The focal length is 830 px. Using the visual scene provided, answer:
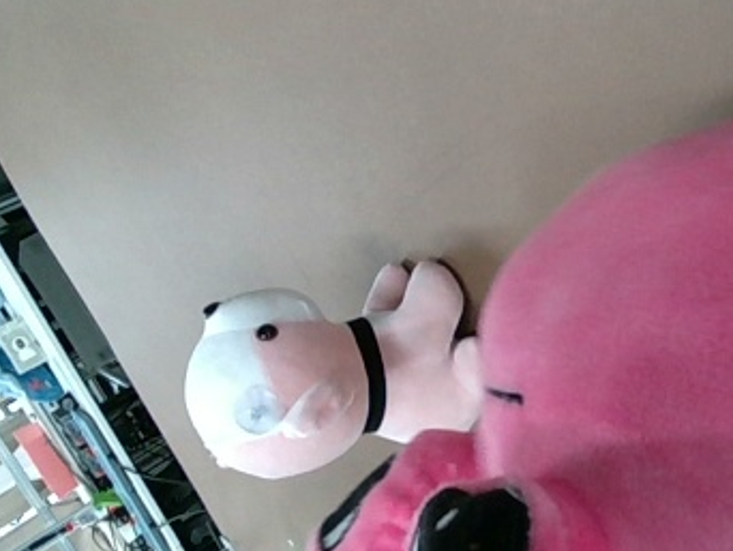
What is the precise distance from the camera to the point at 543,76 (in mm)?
377

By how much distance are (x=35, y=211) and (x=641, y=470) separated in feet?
5.33

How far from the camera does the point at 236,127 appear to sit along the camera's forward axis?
69.6cm

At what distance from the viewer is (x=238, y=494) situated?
1.47 m

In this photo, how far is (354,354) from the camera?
49.3cm

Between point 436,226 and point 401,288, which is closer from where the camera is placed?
point 436,226

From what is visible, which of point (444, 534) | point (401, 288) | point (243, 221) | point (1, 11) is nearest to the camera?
point (444, 534)

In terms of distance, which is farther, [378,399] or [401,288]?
[401,288]

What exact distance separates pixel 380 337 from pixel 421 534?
35.4cm

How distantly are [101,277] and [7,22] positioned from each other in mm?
462

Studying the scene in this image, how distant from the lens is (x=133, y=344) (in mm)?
1530

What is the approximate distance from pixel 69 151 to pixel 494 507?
1.15 meters

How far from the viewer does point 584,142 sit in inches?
14.79

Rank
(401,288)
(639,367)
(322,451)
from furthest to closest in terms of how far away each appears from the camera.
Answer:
1. (401,288)
2. (322,451)
3. (639,367)

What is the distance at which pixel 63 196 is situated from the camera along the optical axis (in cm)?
137.1

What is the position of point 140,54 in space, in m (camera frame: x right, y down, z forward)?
(-0.199, -0.198, 0.792)

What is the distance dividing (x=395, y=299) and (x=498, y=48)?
20.9cm

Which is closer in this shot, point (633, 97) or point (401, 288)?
point (633, 97)

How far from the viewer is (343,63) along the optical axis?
0.51 meters

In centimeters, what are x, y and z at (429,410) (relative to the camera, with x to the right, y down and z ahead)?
(4.0, 8.4, 51.5)

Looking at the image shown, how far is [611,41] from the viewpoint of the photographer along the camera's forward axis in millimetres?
335

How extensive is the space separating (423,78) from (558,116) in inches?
3.89

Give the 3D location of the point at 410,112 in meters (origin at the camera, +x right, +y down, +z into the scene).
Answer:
(0.026, -0.093, 0.481)
